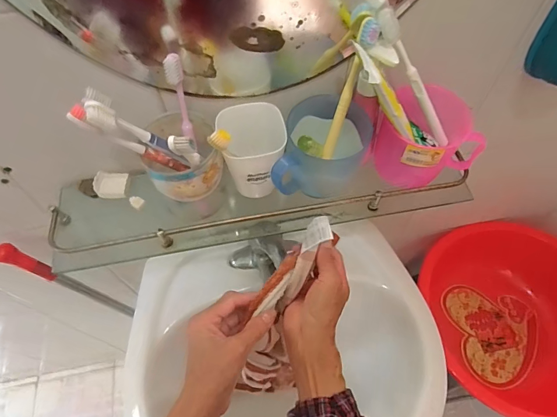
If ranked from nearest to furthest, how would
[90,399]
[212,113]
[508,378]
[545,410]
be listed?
[212,113] → [545,410] → [508,378] → [90,399]

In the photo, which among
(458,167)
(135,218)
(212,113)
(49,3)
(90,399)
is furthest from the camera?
(90,399)

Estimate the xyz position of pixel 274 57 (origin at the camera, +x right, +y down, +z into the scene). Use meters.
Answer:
(-0.005, -0.183, 0.442)

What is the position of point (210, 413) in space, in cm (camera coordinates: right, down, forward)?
(-5.9, 17.9, 31.7)

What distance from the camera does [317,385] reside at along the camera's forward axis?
344 millimetres

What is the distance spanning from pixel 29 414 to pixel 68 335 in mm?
249

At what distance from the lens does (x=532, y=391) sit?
2.339 feet

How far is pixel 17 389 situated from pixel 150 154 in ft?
4.04

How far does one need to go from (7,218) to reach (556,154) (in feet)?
3.43

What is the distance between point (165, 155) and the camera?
0.37 metres

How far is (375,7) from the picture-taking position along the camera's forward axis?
0.34m

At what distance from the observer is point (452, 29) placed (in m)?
0.93

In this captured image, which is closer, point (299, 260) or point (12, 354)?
point (299, 260)

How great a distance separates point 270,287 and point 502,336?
69.7cm

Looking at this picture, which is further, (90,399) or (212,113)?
(90,399)

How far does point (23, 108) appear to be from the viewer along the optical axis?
41.9 centimetres

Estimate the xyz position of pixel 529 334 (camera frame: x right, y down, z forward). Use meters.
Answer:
(0.557, 0.279, 0.806)

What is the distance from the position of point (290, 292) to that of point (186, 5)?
0.58 meters

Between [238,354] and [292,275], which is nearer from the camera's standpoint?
[238,354]

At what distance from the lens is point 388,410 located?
0.55 metres

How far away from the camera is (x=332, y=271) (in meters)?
0.39

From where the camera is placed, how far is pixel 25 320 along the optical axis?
1184mm

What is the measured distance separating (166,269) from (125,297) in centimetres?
18.8
